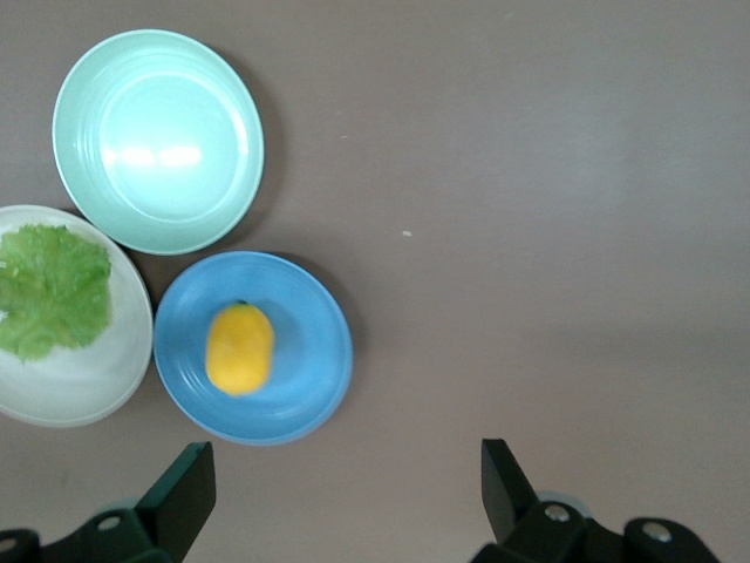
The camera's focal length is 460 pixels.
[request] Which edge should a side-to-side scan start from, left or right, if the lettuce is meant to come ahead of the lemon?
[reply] left
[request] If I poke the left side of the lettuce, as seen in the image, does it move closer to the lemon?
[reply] yes
